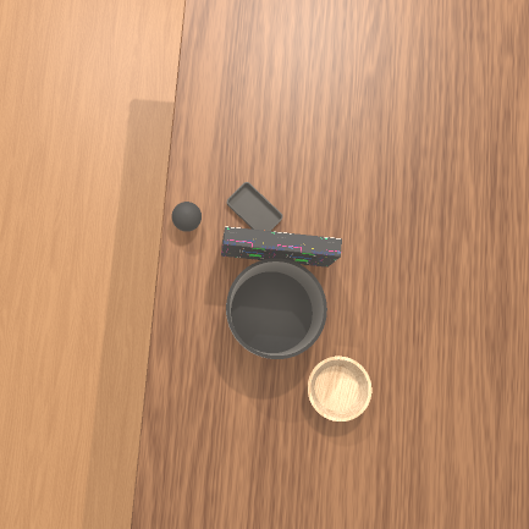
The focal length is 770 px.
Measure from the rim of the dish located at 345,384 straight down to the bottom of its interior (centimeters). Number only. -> 2.2
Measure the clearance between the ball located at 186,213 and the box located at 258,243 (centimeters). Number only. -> 3.8
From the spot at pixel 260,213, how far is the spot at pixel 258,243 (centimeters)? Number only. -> 11.9
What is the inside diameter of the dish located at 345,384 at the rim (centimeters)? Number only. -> 7.9
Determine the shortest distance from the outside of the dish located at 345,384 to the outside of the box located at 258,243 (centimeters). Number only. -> 12.6
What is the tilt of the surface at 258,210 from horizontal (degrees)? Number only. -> 0
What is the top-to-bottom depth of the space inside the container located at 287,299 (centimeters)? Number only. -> 6.8
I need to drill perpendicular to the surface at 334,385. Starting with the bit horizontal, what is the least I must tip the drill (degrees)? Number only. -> 90
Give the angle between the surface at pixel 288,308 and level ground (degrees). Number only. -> 0
